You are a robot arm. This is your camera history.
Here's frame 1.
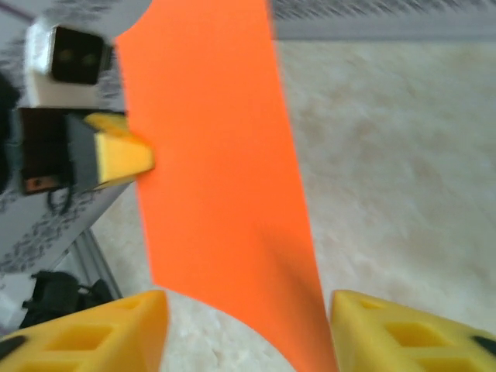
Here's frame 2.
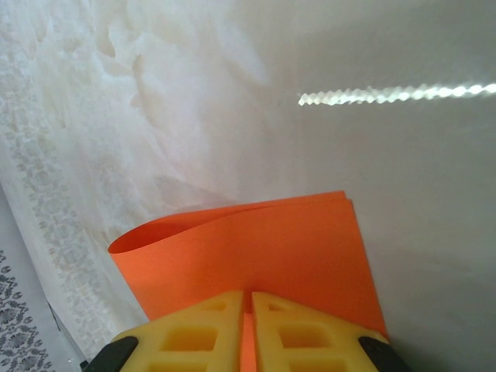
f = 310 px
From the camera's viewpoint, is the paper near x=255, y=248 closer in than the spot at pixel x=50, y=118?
Yes
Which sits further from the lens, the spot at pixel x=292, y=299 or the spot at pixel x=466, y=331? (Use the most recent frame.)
That would be the spot at pixel x=292, y=299.
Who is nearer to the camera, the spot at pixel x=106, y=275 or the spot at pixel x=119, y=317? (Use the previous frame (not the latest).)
The spot at pixel x=119, y=317, it seems.
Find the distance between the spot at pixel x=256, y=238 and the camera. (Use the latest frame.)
7.9cm or so.
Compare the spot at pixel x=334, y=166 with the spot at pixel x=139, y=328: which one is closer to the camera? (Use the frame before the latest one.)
the spot at pixel x=139, y=328
